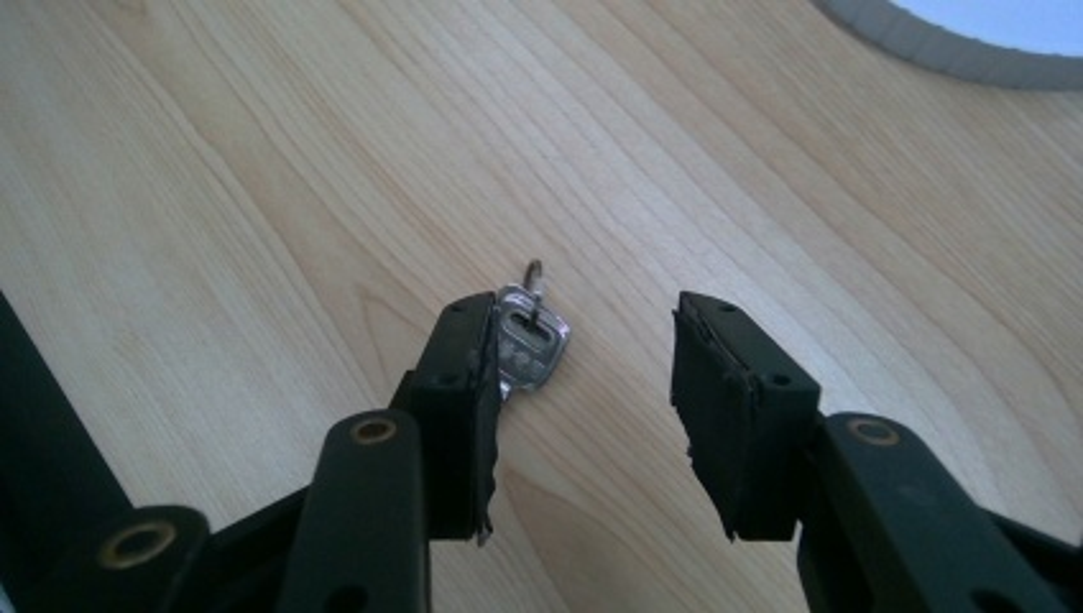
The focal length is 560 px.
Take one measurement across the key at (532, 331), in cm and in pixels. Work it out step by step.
Physical size ~ 3.9 cm
Endpoints: (530, 264), (535, 389)
Size in the image = sqrt((535 - 530)**2 + (389 - 264)**2) = 125 px
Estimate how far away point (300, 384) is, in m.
0.175
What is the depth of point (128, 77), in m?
0.200
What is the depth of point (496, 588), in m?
0.159
